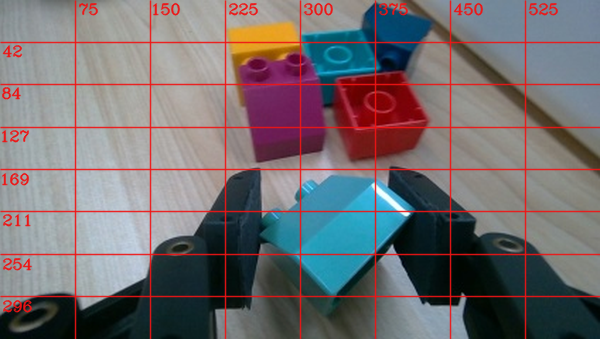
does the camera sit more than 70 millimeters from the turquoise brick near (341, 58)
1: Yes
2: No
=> 1
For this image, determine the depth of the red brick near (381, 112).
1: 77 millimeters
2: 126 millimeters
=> 2
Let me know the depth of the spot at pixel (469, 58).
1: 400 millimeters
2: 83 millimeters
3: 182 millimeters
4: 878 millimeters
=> 3
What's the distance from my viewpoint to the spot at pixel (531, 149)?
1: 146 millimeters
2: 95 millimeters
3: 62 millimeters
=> 1
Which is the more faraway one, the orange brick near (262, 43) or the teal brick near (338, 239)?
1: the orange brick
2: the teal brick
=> 1
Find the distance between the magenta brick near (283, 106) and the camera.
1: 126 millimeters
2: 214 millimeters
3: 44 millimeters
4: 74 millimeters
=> 1
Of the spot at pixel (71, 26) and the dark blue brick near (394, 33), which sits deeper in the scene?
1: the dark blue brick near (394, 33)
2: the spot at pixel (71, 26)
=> 2
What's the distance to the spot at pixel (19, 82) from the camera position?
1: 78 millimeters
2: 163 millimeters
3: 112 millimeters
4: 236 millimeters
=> 2
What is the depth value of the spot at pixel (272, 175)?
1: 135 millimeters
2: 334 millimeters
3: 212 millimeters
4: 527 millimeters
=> 1
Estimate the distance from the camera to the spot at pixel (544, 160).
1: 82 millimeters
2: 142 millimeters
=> 2
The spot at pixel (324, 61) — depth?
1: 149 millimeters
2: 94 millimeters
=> 1
